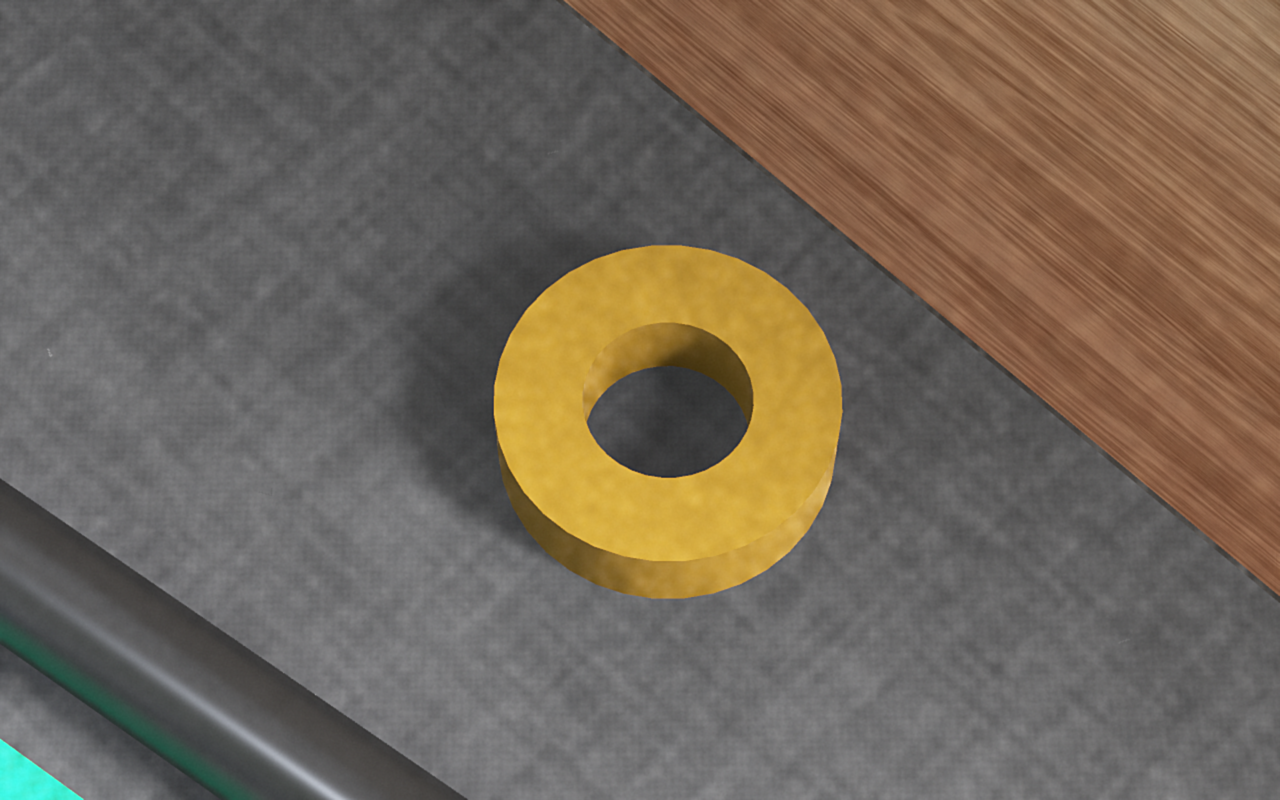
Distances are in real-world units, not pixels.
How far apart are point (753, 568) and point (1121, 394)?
202 mm

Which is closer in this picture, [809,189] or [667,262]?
[667,262]

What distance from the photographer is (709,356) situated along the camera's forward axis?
543 mm

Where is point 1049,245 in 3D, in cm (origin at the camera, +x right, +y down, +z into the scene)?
(9.8, -3.7, 67.7)

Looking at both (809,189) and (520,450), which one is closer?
(520,450)

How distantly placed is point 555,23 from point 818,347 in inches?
3.93

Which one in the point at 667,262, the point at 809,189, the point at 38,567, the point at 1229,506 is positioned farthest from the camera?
the point at 809,189

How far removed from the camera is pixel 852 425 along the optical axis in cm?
54.7

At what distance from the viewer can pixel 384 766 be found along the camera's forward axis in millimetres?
493

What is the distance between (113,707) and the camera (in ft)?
1.648

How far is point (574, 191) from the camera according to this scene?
568 millimetres

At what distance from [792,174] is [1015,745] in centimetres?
26.9

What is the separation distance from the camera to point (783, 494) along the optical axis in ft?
1.706

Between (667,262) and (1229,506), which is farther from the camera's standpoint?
(1229,506)

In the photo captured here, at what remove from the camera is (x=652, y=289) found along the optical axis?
0.538 m

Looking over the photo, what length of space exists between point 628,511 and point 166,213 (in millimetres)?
119

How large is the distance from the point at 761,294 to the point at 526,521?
62 mm

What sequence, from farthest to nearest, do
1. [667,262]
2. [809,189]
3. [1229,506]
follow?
1. [809,189]
2. [1229,506]
3. [667,262]

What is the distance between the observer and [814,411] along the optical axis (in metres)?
0.527

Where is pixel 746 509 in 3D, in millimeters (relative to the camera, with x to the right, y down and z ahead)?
(19, 20, 519)

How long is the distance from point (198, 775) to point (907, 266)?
0.993 feet

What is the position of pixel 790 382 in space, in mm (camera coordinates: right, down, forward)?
(28, -3, 530)

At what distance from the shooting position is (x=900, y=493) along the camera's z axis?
0.541 metres
